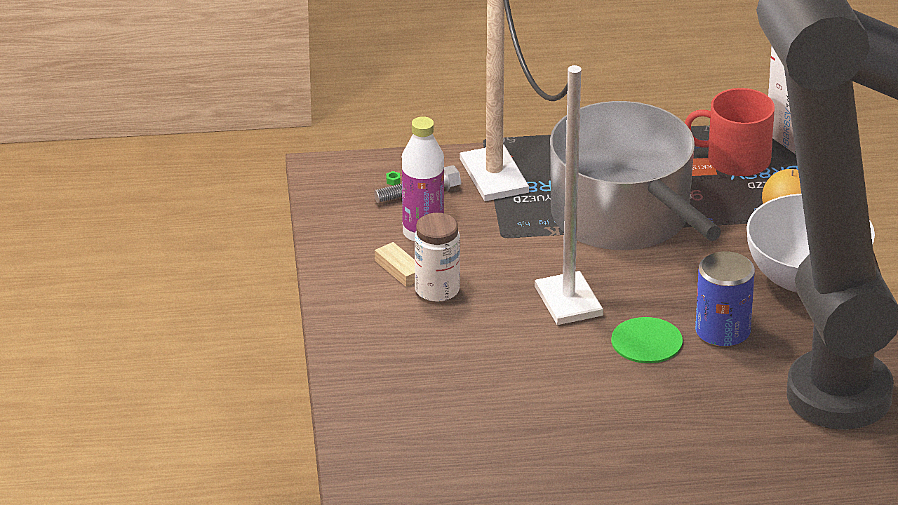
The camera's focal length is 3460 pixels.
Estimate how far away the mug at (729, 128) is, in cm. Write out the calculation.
Real size ≈ 12.4 cm
Endpoints: (729, 89), (729, 174)
Size in the image = 174 - 89 = 85 px
Distance = focal length * real size / size in the image = 3460 * 12.4 / 85 = 504.8 cm
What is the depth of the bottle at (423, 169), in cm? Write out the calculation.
Real size ≈ 14.5 cm
Endpoints: (423, 116), (423, 216)
Size in the image = 216 - 116 = 100 px
Distance = focal length * real size / size in the image = 3460 * 14.5 / 100 = 501.7 cm
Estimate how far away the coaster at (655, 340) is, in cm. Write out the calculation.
Real size ≈ 9.4 cm
Endpoints: (612, 340), (682, 340)
Size in the image = 682 - 612 = 70 px
Distance = focal length * real size / size in the image = 3460 * 9.4 / 70 = 464.6 cm
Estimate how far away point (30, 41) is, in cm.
598.8
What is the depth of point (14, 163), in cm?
606.5
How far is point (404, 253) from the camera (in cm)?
475.0
